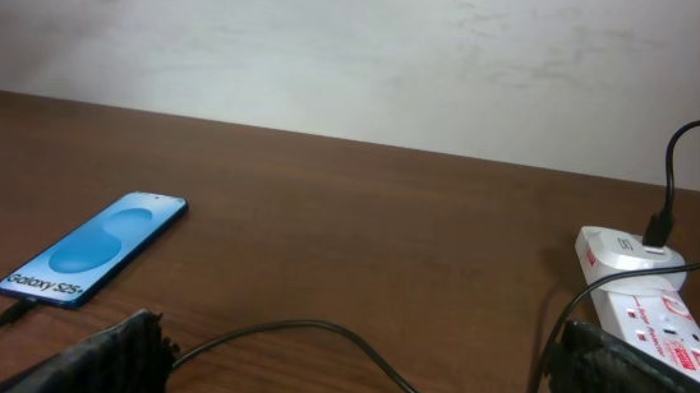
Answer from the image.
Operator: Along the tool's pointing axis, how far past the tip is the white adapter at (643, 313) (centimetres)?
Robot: Around 17.5 cm forward.
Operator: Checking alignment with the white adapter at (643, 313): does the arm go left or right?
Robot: Easy: right.
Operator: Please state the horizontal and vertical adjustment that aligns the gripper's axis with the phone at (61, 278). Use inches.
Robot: Move the gripper 9.6 in left and 5.3 in down.
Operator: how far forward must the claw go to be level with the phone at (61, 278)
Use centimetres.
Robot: 19.5 cm ahead.
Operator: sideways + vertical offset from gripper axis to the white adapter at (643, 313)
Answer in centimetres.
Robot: Shift 21.3 cm right and 15.0 cm down.
